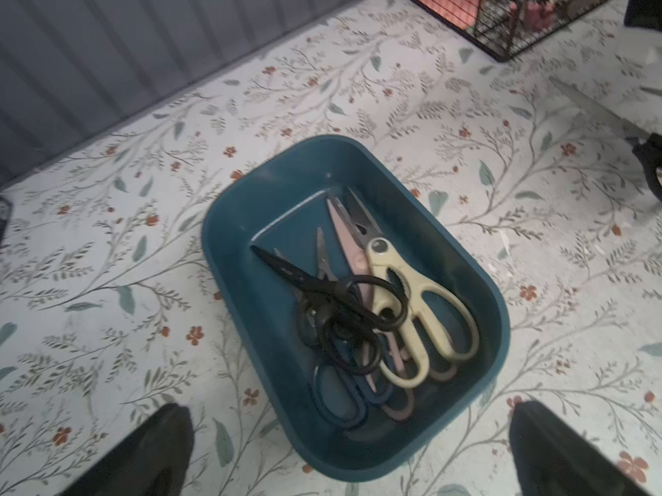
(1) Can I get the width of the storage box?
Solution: 0.17 m
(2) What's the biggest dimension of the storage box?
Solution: 0.25 m
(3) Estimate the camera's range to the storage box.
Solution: 0.32 m
